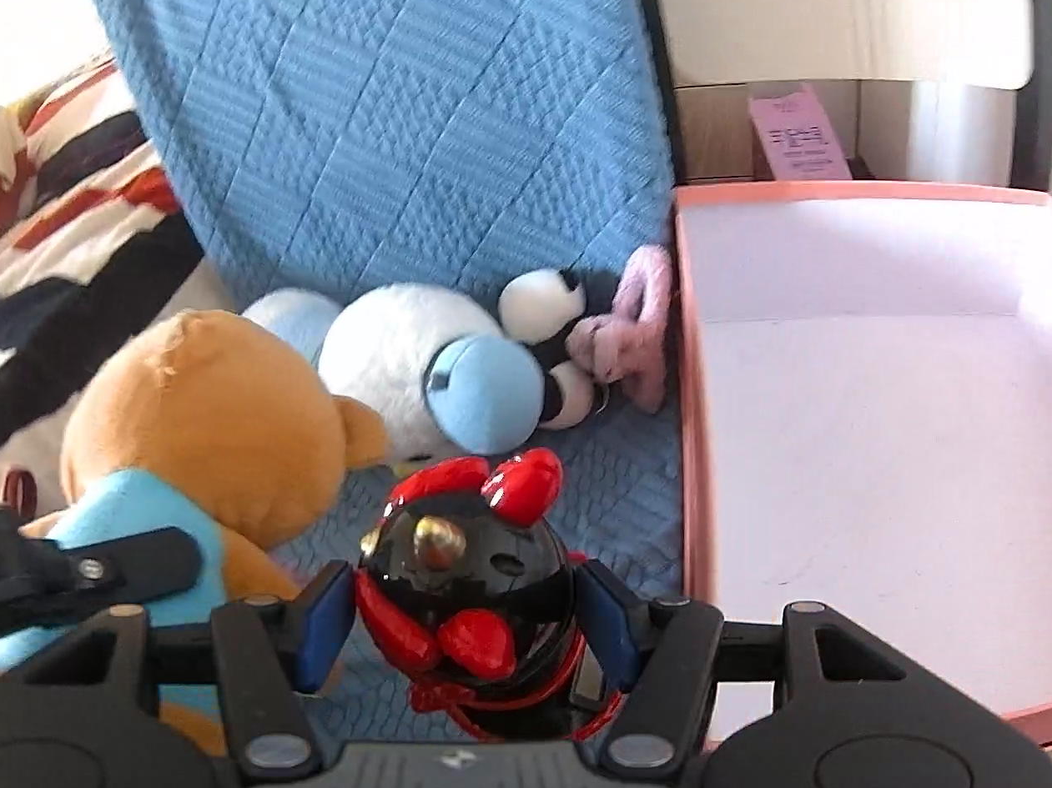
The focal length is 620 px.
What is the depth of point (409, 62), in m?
0.321
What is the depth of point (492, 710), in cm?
12.0
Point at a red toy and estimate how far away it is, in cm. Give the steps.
Position in the image: (462, 584)
Edges: (372, 635), (574, 584)
Apparent size = √((574 - 372)² + (635 - 584)²) = 208 px
Real size ≈ 4.2 cm
Distance from the camera = focal length × real size / apparent size = 620 × 4.2 / 208 = 12.5 cm
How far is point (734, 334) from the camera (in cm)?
39.4
